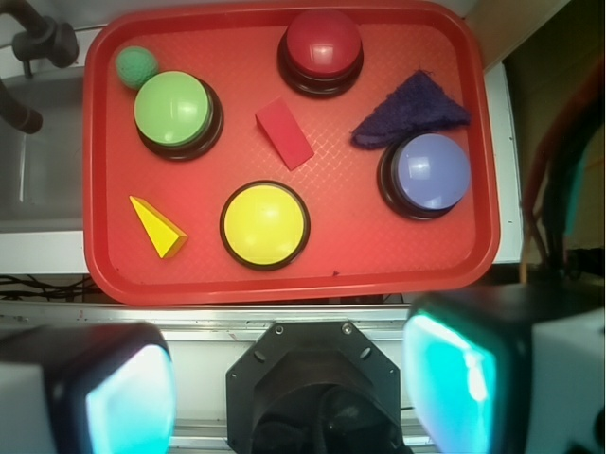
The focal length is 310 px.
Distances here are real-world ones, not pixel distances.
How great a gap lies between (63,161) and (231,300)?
0.23 metres

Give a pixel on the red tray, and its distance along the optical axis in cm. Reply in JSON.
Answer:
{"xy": [477, 188], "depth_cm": 30.6}

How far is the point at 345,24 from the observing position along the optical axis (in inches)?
11.31

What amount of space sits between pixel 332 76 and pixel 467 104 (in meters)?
0.14

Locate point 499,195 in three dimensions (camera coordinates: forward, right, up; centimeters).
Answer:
(31.1, 21.8, 3.7)

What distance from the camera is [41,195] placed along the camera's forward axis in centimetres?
30.7

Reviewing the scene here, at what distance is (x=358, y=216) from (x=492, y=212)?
13.1 cm

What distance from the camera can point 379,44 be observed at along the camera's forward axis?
31.6cm

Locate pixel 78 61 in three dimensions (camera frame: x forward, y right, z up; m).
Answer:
(0.312, -0.224, 0.183)

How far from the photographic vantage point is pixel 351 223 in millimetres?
306

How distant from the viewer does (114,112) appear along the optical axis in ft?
1.02

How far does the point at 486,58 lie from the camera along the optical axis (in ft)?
1.00

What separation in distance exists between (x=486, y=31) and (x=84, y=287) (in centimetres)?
47.5

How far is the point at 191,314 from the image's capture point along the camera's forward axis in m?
0.29

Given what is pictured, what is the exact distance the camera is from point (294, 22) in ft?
0.94
